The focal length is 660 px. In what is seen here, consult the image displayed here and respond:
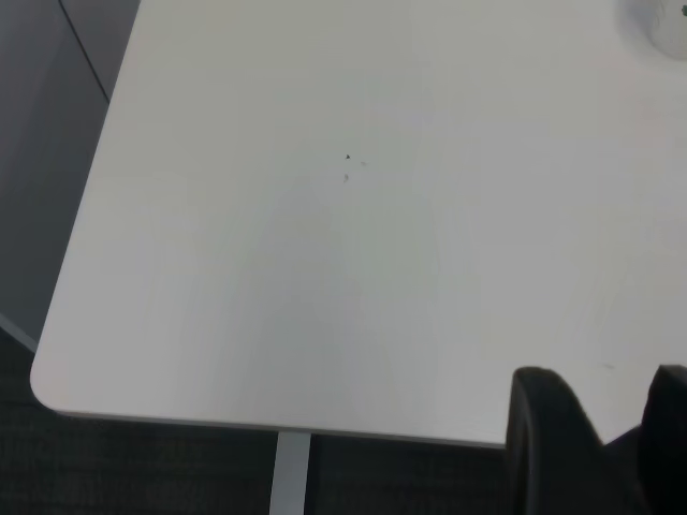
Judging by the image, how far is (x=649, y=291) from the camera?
0.507m

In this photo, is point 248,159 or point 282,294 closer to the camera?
point 282,294

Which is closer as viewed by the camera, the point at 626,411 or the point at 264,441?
the point at 626,411

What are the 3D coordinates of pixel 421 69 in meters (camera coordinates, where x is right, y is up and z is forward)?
(0.065, 0.182, 0.611)

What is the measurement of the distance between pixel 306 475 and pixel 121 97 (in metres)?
0.804

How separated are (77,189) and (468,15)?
0.694 metres

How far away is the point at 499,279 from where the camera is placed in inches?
20.22

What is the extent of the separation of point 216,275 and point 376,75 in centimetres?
24.1

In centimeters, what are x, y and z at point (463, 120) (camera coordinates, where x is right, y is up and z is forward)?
(9.9, 12.8, 58.3)

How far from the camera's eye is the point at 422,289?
1.676ft

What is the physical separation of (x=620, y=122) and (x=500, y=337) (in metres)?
0.234

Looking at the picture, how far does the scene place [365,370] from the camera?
0.483m

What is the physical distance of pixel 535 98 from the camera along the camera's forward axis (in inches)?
23.36

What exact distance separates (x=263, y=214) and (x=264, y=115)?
0.103 m

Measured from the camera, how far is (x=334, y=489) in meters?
1.204

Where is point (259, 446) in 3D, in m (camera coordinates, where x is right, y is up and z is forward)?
(-0.173, -0.343, 1.245)

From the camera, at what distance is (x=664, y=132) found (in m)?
0.574

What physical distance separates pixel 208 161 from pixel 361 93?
0.494ft

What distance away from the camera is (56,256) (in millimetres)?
1023

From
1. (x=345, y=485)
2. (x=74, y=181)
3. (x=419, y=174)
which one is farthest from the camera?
(x=345, y=485)

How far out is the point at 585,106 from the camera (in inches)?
23.15

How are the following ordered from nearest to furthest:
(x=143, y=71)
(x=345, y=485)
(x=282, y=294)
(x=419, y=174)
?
1. (x=282, y=294)
2. (x=419, y=174)
3. (x=143, y=71)
4. (x=345, y=485)

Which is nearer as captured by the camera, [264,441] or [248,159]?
[248,159]
